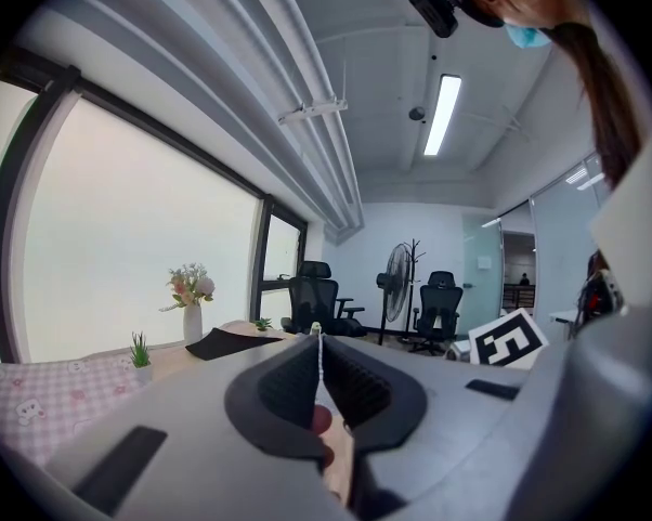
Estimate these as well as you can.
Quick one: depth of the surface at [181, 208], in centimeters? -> About 78.3 centimeters
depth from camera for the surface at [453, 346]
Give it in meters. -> About 0.135 meters
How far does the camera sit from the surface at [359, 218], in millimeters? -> About 2750 millimeters
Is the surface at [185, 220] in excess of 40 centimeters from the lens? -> Yes
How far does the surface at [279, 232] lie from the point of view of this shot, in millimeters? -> About 1845 millimeters
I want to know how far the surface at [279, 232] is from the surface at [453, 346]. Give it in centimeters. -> About 188.4 centimeters
